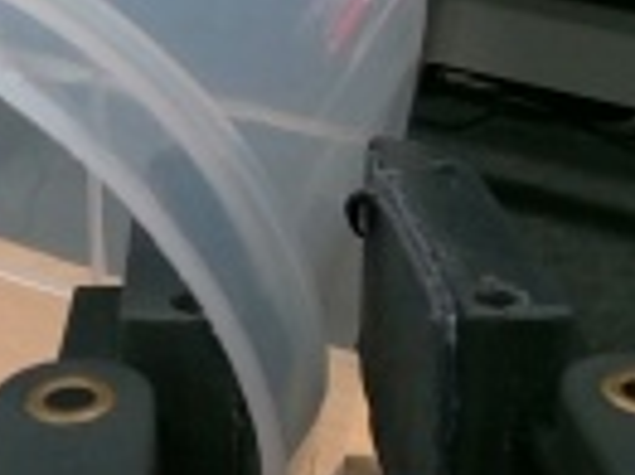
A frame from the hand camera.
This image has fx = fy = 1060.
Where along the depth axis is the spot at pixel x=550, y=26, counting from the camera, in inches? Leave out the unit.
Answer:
64.1
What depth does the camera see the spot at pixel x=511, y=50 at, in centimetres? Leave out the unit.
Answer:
166.9
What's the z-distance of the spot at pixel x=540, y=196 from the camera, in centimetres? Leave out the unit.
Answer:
188.7
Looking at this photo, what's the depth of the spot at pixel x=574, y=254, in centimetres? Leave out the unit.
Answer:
175.6
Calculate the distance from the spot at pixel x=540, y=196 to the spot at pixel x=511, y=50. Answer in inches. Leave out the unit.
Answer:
12.6
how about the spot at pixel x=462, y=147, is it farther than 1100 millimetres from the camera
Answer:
Yes.
